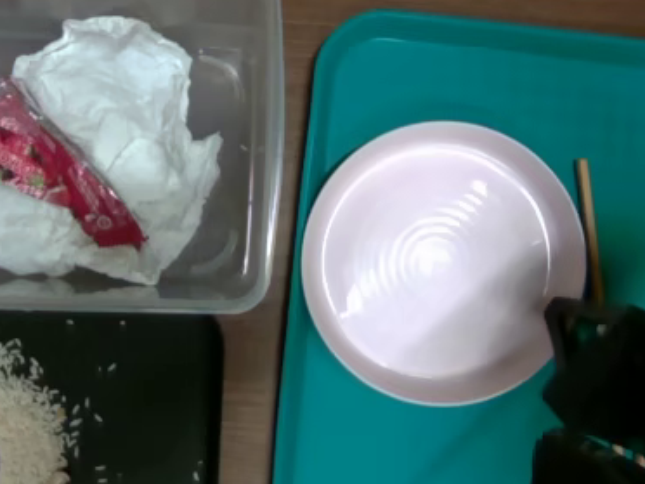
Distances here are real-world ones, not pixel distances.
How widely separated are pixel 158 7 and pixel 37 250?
0.171 metres

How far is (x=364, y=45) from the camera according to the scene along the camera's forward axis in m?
0.402

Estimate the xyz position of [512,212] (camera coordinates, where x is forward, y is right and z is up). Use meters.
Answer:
(0.407, 0.131, 0.020)

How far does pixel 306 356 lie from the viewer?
1.277 ft

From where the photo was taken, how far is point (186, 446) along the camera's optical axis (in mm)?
375

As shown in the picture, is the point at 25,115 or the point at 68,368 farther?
the point at 68,368

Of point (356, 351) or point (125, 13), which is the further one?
point (356, 351)

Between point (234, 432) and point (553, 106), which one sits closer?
point (234, 432)

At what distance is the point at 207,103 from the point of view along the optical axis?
381 millimetres

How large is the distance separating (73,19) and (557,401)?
362 millimetres

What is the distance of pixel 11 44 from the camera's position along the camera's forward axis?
365mm

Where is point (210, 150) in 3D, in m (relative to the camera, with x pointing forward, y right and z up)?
(0.369, -0.074, 0.061)

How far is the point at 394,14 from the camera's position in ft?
1.289

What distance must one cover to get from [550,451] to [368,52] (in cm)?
34.9

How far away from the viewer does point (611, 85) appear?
0.426 metres

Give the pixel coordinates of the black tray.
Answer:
(160, 405)

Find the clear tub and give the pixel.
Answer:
(266, 143)

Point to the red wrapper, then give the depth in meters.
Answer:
(32,162), 0.336 meters

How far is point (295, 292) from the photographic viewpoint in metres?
0.382

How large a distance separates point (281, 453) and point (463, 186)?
22.2 centimetres
